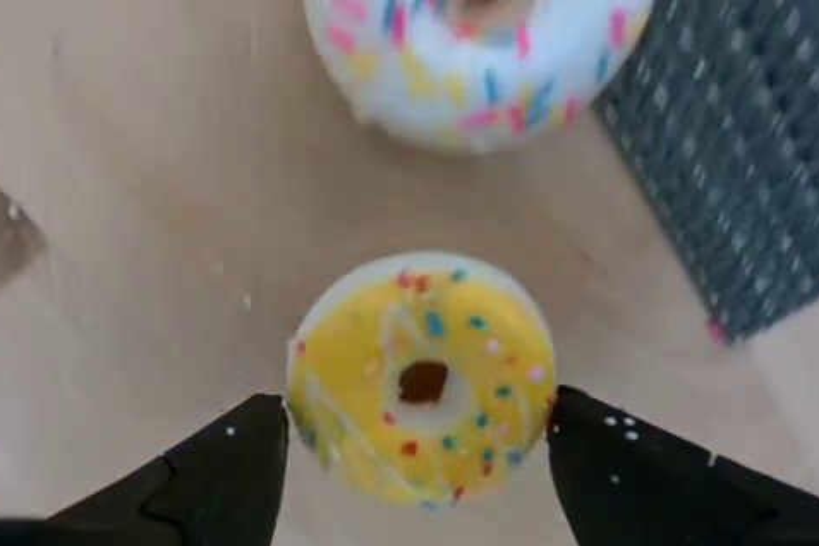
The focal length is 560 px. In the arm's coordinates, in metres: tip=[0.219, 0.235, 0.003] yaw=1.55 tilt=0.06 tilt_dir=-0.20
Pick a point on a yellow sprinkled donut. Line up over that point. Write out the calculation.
Yellow sprinkled donut: at (423, 378)
Going straight down, the gripper lands at: (416, 407)
Offset right in the image: about 0.001 m
Offset up in the image: about 0.012 m
Image right, in the arm's axes = (cos(yaw), sin(yaw)) = (cos(1.55), sin(1.55)) = (0.021, 1.000)
Image up, in the arm's axes = (-sin(yaw), cos(yaw)) = (-1.000, 0.021)
Move = offset right * image right + offset up * image up = 0.001 * (0.021, 1.000) + 0.012 * (-1.000, 0.021) = (-0.012, 0.001) m
New position = tip + move = (0.219, 0.235) + (-0.012, 0.001) = (0.207, 0.236) m
Length of the move = sqrt((-0.012)^2 + 0.001^2) = 0.012 m
Lined up already (within 0.02 m)? 0.012 < 0.02, so yes
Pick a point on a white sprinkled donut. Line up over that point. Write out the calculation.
White sprinkled donut: at (473, 62)
Going straight down, the gripper lands at: (416, 407)
Offset right in the image: about 0.005 m
Offset up in the image: about 0.062 m
Image right, in the arm's axes = (cos(yaw), sin(yaw)) = (cos(1.55), sin(1.55)) = (0.021, 1.000)
Image up, in the arm's axes = (-sin(yaw), cos(yaw)) = (-1.000, 0.021)
Move = offset right * image right + offset up * image up = 0.005 * (0.021, 1.000) + 0.062 * (-1.000, 0.021) = (-0.062, 0.006) m
New position = tip + move = (0.219, 0.235) + (-0.062, 0.006) = (0.157, 0.241) m
Length of the move = sqrt((-0.062)^2 + 0.006^2) = 0.062 m
Lined up already (within 0.02 m)? 0.062 >= 0.02, so no
